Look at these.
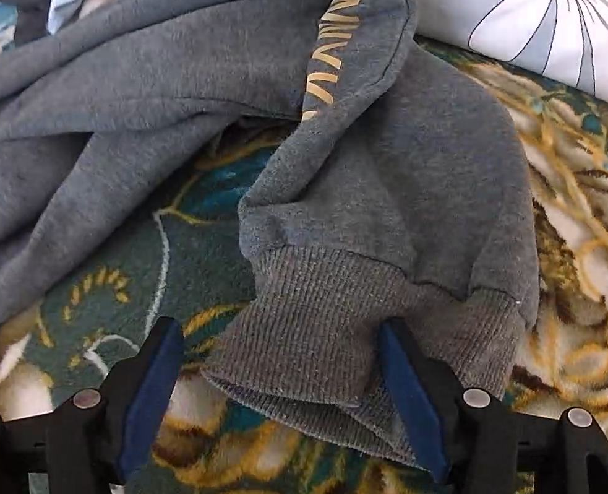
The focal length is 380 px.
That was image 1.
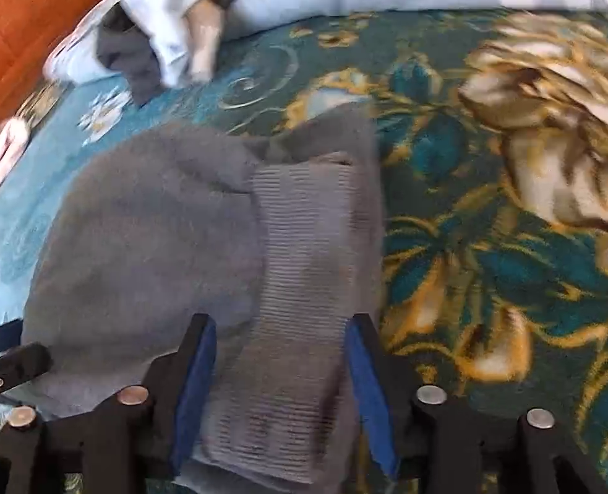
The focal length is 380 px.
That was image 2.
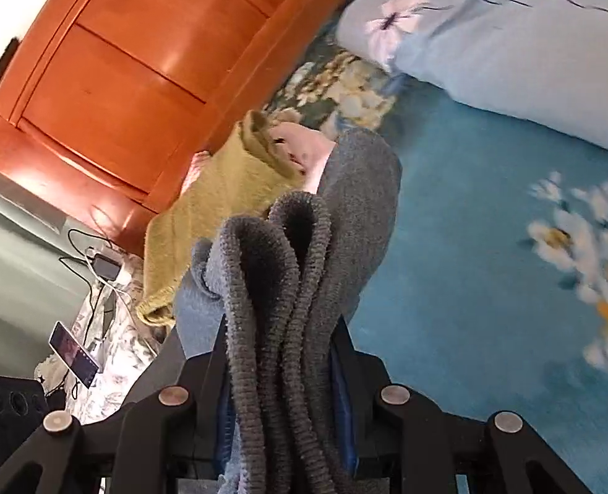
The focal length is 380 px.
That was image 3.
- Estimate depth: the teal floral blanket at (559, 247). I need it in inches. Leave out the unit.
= 9.5
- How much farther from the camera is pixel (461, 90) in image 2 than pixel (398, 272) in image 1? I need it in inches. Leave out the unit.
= 3.3
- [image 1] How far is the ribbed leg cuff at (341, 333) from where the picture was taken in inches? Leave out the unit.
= 4.3
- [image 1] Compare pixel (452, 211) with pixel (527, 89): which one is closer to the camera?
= pixel (452, 211)
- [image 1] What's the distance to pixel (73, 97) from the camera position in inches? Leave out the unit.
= 5.4
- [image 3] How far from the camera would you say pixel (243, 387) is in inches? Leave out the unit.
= 3.3
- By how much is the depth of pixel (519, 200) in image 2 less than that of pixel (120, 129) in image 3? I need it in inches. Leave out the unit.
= 24.2
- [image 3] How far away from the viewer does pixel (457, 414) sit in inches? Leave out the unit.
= 9.7
